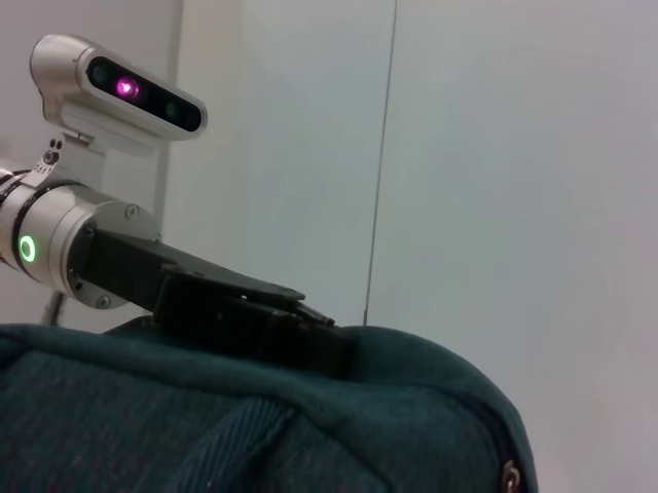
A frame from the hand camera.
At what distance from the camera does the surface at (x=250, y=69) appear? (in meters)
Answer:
approximately 0.937 meters
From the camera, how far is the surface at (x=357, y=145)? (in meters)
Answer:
approximately 0.714 meters
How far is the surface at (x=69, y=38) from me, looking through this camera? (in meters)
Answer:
approximately 0.326 meters
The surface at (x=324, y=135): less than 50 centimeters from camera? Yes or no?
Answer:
no
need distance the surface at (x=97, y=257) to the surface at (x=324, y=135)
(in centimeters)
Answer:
approximately 49.3 centimeters
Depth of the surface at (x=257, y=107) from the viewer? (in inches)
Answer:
approximately 36.1 inches
